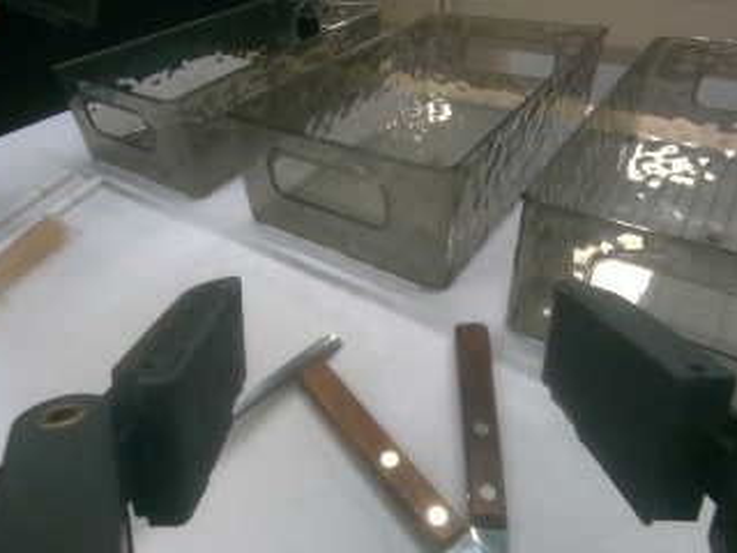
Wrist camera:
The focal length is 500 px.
1. Is the distance from the camera to the spot at pixel <95, 252> greater than the distance to the spot at pixel <685, 256>? (Y/N)
Y.
2. Tell me if the spot at pixel <26, 222> is farther away than the spot at pixel <399, 63>. (Y/N)
N.
3. Straight-line distance, the spot at pixel <26, 222> to the spot at pixel <459, 217>? Give it in millimetres.
316
4. What's the range from the camera to the spot at pixel <459, 141>? Give it in millimetres.
419
5. Now determine: the spot at pixel <464, 434> or the spot at pixel <459, 217>, which is farther from the camera?
spot at pixel <459, 217>
